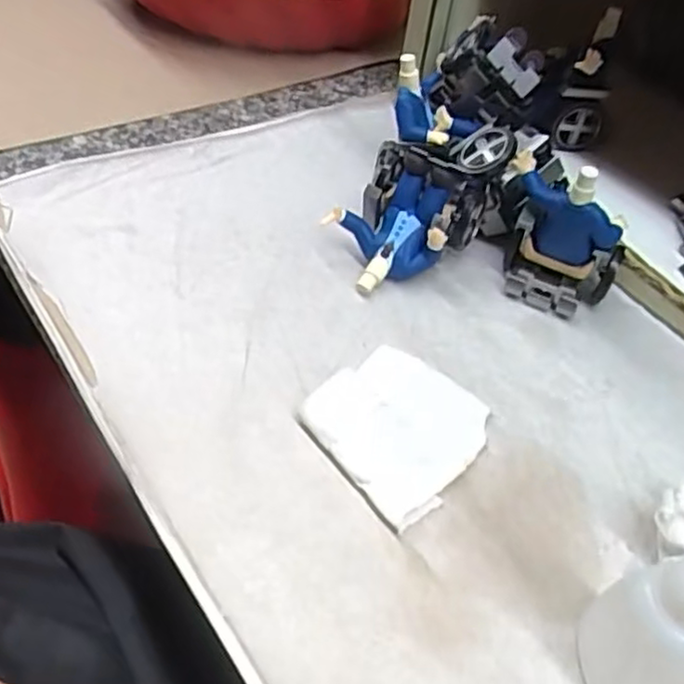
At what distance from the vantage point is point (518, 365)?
29.5 centimetres

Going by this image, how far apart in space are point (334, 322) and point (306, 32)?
21.7 centimetres

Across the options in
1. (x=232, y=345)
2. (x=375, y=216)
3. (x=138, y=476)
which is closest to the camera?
(x=138, y=476)

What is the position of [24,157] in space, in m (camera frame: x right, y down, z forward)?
(-0.154, -0.089, 0.350)

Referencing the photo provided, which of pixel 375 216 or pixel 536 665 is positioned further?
pixel 375 216

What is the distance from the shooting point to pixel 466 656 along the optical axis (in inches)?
8.38

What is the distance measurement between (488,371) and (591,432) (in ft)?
0.15

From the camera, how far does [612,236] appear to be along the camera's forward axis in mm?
305

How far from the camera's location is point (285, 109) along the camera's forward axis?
40.6cm

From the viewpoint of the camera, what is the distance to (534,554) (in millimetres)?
240

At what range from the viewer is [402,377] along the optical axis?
27.9 centimetres

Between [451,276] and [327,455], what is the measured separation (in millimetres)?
118

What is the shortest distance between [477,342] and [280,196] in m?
0.12

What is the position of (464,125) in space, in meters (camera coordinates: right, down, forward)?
(0.059, -0.104, 0.348)

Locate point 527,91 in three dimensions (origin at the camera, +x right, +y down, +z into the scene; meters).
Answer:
(0.089, -0.120, 0.347)

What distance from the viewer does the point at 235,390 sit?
27.2 cm

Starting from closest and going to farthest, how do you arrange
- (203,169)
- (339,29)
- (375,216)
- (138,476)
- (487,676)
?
(487,676), (138,476), (375,216), (203,169), (339,29)

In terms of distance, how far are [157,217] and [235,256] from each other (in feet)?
0.15

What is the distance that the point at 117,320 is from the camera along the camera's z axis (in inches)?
11.39

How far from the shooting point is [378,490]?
0.797 ft

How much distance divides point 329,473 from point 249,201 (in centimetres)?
15.5

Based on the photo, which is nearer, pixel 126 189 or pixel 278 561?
pixel 278 561

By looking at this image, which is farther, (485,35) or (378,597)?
(485,35)
